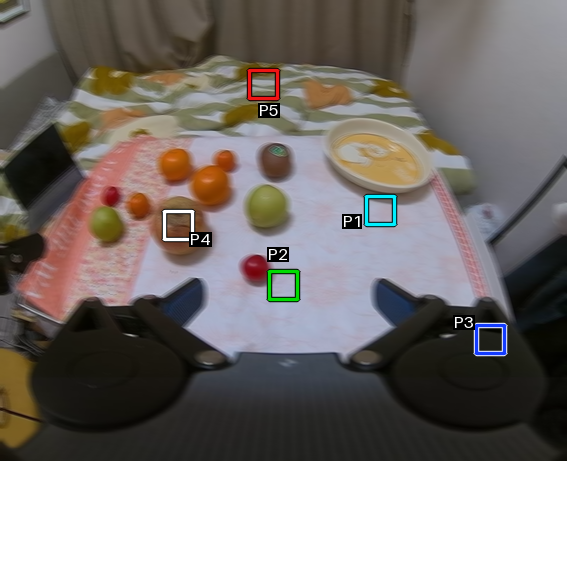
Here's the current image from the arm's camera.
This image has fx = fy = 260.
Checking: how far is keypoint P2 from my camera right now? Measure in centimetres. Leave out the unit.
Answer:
30.0
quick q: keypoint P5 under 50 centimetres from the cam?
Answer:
no
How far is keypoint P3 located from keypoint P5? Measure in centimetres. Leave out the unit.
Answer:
119.7
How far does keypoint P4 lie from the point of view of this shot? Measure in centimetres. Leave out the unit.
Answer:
28.4
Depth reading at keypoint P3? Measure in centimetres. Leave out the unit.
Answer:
5.2
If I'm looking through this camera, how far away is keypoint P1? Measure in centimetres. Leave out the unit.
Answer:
37.7
